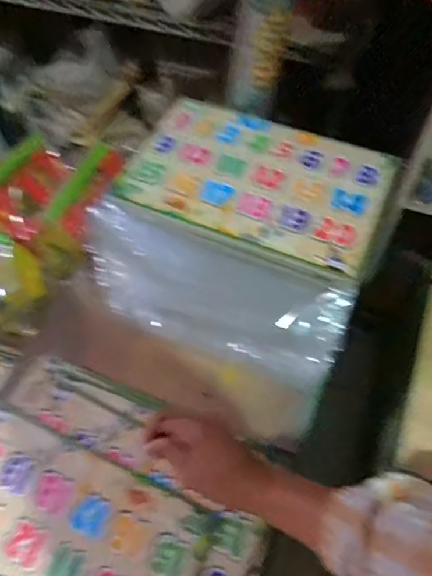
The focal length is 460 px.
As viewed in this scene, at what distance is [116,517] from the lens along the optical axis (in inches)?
18.86

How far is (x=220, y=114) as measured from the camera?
24.53 inches

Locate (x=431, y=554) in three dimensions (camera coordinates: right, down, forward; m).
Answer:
(0.149, 0.185, 0.319)

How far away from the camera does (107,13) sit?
2.374ft

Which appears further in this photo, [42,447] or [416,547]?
[42,447]

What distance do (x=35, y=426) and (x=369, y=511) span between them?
1.216 feet

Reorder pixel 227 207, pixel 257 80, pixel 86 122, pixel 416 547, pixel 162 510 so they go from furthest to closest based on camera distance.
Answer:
1. pixel 86 122
2. pixel 257 80
3. pixel 227 207
4. pixel 162 510
5. pixel 416 547

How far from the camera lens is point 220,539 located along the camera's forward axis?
1.550ft

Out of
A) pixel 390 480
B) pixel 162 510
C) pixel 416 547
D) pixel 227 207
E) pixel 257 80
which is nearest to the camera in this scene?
pixel 416 547

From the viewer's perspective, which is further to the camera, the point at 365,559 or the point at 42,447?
the point at 42,447

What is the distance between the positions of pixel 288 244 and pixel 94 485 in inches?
13.13

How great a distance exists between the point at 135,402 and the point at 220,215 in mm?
247

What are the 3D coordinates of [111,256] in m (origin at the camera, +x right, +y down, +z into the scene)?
(-0.138, -0.042, 0.609)

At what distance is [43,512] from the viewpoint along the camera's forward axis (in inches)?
18.99

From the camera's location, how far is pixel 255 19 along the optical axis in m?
0.542

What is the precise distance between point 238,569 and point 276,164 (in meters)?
0.454

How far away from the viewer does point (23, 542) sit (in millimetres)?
470

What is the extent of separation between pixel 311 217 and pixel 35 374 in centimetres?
38.7

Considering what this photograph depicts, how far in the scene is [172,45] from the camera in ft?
2.769

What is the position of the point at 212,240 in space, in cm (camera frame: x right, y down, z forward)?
(-0.4, -5.6, 53.6)

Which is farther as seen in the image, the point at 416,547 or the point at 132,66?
the point at 132,66

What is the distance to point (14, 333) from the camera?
2.816ft

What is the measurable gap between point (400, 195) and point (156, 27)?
46.4cm
